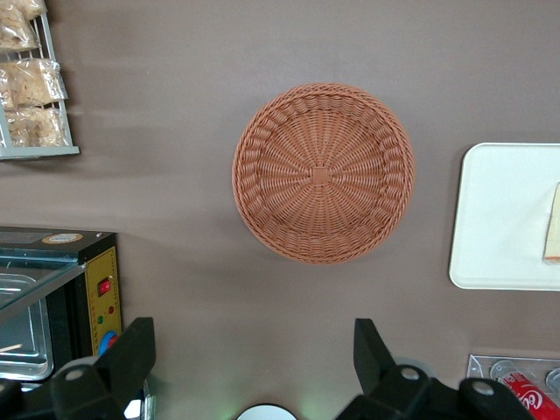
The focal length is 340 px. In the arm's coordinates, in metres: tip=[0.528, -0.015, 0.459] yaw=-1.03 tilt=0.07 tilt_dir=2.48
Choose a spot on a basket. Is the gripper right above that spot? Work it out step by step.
Basket: at (324, 162)
Where the gripper would land: (289, 196)
Offset right in the picture ≈ 0.060 m
Offset up in the picture ≈ 0.059 m
Picture right, in the arm's axes = (cos(yaw), sin(yaw)) = (cos(-1.03), sin(-1.03)) = (0.515, -0.857)
Picture up, in the arm's axes = (-sin(yaw), cos(yaw)) = (0.857, 0.515)
Move = offset right · picture right + offset up · picture up = 0.060 · (0.515, -0.857) + 0.059 · (0.857, 0.515) = (0.081, -0.021) m
New position = tip + move = (0.528, -0.015) + (0.081, -0.021) = (0.609, -0.036) m
Length of the move = √(0.081² + (-0.021)²) = 0.084 m
Lined up (within 0.02 m)? 0.084 ≥ 0.02, so no
